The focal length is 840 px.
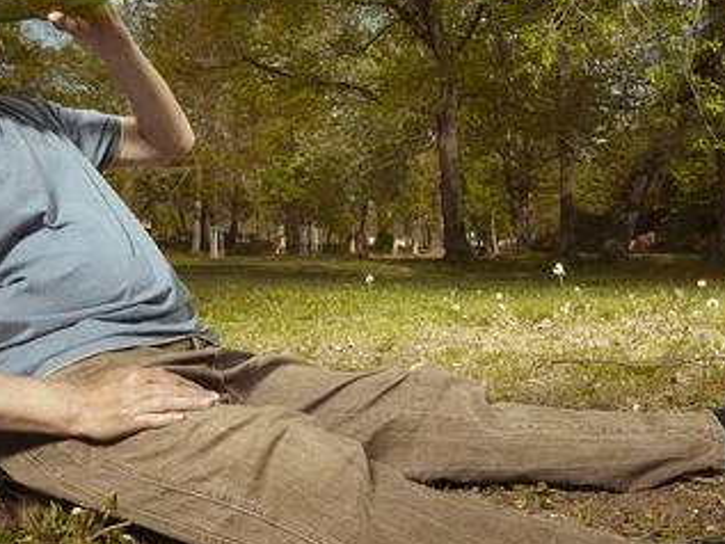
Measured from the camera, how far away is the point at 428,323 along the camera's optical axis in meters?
7.81

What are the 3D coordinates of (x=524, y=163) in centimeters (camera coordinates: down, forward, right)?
(-432, 3372, 644)

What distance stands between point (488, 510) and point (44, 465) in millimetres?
1233

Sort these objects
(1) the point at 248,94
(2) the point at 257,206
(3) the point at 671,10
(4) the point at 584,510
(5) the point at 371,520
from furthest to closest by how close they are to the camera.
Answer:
(2) the point at 257,206
(1) the point at 248,94
(3) the point at 671,10
(4) the point at 584,510
(5) the point at 371,520

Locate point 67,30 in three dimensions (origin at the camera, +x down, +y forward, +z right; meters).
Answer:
(-0.88, 3.06, -1.08)

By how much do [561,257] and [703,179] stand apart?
66.1 feet

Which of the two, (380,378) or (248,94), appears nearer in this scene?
(380,378)

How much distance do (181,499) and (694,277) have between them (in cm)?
1502

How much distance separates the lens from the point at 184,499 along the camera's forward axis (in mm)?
2200

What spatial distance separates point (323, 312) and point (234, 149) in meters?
20.6

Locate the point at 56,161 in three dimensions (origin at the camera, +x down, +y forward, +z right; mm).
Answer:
(-366, 2774, -1013)

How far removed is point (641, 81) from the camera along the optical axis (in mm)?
19923

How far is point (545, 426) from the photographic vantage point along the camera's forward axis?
292 cm

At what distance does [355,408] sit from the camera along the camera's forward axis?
287 cm

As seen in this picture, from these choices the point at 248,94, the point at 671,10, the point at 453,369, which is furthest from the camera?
the point at 248,94

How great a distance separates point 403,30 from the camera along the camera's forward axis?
83.5 feet

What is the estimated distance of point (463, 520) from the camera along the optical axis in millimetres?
2043

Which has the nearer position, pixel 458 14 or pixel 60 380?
pixel 60 380

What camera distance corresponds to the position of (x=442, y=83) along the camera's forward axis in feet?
78.7

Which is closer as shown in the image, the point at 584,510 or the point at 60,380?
the point at 60,380

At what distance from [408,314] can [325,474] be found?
642 cm

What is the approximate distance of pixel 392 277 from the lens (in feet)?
59.0

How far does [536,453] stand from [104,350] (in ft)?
4.84
